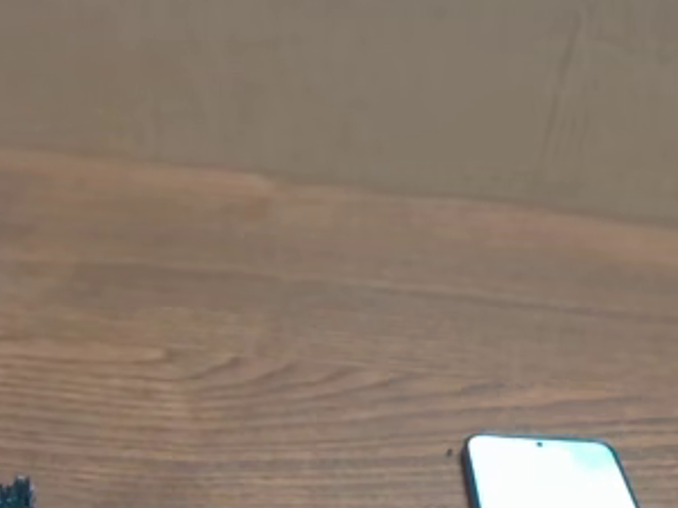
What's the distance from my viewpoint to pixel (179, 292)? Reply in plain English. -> Its depth is about 0.456 metres.
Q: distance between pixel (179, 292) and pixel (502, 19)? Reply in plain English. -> About 0.320 metres.
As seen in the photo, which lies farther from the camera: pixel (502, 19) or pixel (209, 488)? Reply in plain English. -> Pixel (502, 19), I'd say.
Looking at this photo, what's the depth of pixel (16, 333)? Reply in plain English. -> Its depth is about 0.407 metres.
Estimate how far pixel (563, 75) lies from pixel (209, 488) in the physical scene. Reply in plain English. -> My estimate is 0.427 metres.
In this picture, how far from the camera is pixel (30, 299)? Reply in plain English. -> Depth: 0.437 metres.
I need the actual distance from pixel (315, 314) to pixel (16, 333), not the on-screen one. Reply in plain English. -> Estimated: 0.165 metres.
